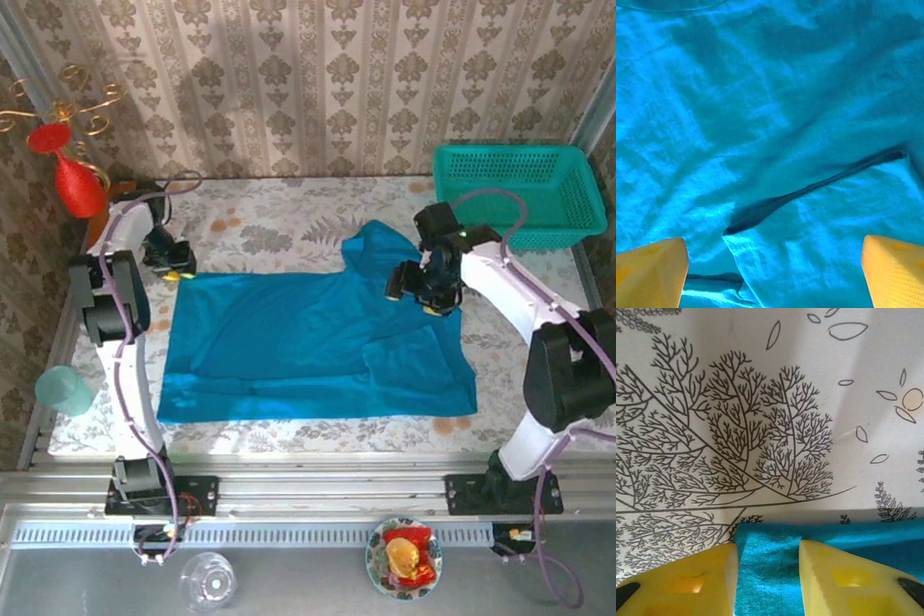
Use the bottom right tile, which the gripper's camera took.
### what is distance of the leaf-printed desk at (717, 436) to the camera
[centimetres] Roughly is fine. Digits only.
8

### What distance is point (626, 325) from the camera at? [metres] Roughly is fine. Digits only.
0.06

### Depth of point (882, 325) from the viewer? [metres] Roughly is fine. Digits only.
0.07

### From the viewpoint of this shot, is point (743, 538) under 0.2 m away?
yes

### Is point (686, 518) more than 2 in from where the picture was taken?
yes

